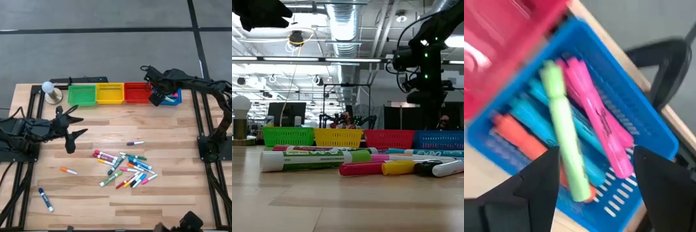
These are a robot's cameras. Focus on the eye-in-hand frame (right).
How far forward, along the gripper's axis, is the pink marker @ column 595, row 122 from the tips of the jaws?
7.7 centimetres
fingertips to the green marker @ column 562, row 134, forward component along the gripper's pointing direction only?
6.2 centimetres
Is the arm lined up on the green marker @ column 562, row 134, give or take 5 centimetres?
Yes
